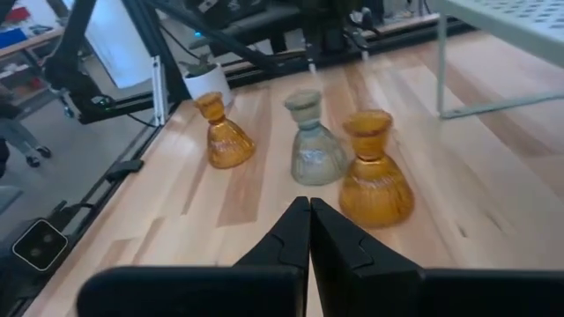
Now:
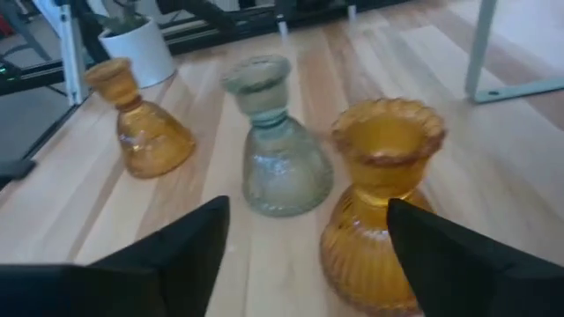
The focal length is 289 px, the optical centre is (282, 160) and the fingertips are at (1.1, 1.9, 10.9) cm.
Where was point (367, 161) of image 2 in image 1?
[358, 134]
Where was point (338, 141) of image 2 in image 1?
[345, 127]
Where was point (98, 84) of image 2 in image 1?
[203, 107]
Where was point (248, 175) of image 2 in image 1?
[295, 161]
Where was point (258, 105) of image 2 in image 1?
[304, 116]
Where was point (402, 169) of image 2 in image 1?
[375, 138]
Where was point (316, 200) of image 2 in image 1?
[338, 176]
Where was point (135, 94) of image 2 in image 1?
[222, 114]
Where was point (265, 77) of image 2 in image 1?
[309, 100]
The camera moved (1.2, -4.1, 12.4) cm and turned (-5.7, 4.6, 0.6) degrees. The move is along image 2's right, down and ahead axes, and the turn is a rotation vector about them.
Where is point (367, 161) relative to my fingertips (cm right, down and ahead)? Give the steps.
In image 1: (358, 134)
Lens distortion: small
With the camera's turn undone = (358, 134) rotated by (5.7, -4.6, -0.6) degrees = (334, 105)
Disparity in y = 105 − 161 = -56 px
Pixels from centre = 105 − 160 = -55 px
Depth = (focal length × move down − pixels from centre × move ahead) / disparity = (289 × (-4.1) − (-55) × 12.4) / (-56) = (-1184.9 − (-682)) / (-56) = -502.9 / (-56) = 9.0 cm
Right of the camera = (x − centre x) × depth / focal length = (367 − 282) × 9.0 / 289 = 2.6 cm
Down from the camera = (y − centre y) × depth / focal length = (161 − 160) × 9.0 / 289 = 0.0 cm
Offset = (right, down, depth) − fingertips = (2.6, 0.0, 9.0) − (1.1, 1.9, 10.9) = (1.5, -1.9, -1.9) cm
Is that point where the fingertips would close? no
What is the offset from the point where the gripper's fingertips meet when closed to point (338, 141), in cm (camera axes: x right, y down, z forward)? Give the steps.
In image 1: (345, 127)
Lens distortion: small
With the camera's turn undone = (345, 127) rotated by (5.7, -4.6, -0.6) degrees = (321, 98)
Disparity in y = 98 − 141 = -43 px
Pixels from centre = 98 − 160 = -62 px
Depth = (focal length × move down − pixels from centre × move ahead) / disparity = (289 × (-4.1) − (-62) × 12.4) / (-43) = (-1184.9 − (-768.8)) / (-43) = -416.1 / (-43) = 9.7 cm
Right of the camera = (x − centre x) × depth / focal length = (338 − 282) × 9.7 / 289 = 1.9 cm
Down from the camera = (y − centre y) × depth / focal length = (141 − 160) × 9.7 / 289 = -0.6 cm
Offset = (right, down, depth) − fingertips = (1.9, -0.6, 9.7) − (1.1, 1.9, 10.9) = (0.8, -2.5, -1.2) cm
Is that point where the fingertips would close? no
